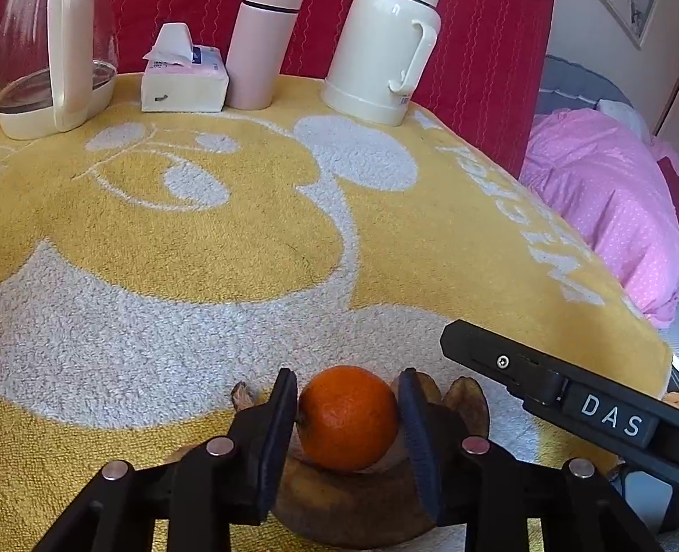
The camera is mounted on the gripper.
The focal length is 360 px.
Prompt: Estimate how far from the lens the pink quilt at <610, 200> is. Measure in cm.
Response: 91.5 centimetres

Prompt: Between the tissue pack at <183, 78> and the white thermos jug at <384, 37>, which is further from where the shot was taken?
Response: the white thermos jug

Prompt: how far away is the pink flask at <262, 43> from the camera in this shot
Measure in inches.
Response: 12.5 inches

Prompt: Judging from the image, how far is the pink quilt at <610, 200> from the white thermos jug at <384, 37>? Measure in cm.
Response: 100.5 centimetres

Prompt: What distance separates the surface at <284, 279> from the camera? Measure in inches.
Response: 8.0 inches

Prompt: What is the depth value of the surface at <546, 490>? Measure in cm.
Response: 6.1 centimetres

